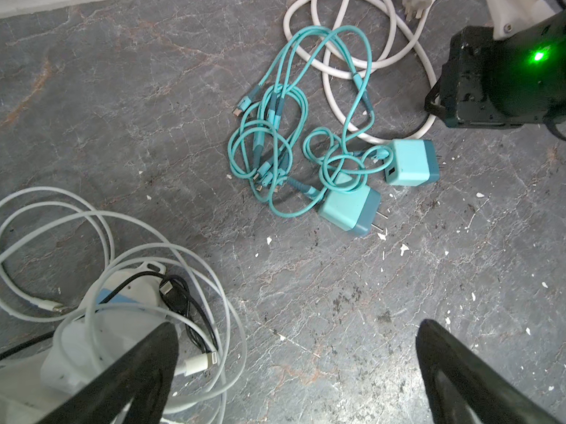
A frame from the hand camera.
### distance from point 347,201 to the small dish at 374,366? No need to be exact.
No small dish in this image

### how far away is the white plug at 413,5 from the camera in this shot
No need to be exact.
290 mm

